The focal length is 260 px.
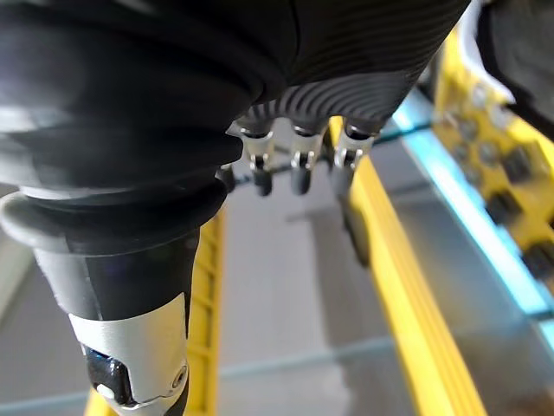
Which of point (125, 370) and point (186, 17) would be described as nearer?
point (186, 17)

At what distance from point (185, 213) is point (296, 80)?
4.8 centimetres

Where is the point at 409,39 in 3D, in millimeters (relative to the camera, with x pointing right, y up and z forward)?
(33, 42, 61)

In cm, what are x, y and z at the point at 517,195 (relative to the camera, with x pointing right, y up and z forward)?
(68.5, 6.6, 71.8)

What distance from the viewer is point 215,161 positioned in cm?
6.3

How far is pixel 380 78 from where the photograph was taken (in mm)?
76

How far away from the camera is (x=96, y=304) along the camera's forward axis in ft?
0.21

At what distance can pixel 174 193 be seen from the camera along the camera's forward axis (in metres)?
0.06

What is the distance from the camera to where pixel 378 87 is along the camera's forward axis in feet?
0.26

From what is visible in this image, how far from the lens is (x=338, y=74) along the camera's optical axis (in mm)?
75

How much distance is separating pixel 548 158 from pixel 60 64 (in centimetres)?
89.0

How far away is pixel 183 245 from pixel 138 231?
15 millimetres

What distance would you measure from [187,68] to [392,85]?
2.39 inches

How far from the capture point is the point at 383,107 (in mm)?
90

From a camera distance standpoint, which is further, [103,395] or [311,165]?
[311,165]

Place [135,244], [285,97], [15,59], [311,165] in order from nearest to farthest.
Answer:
[15,59] < [135,244] < [285,97] < [311,165]

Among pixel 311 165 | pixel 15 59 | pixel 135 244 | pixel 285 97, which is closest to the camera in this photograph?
pixel 15 59

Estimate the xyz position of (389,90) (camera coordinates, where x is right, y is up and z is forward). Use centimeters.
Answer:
(3.7, 4.0, 8.1)

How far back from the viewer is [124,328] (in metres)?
0.07

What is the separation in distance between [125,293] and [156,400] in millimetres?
38

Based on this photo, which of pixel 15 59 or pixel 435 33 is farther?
pixel 435 33

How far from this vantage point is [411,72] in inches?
2.88
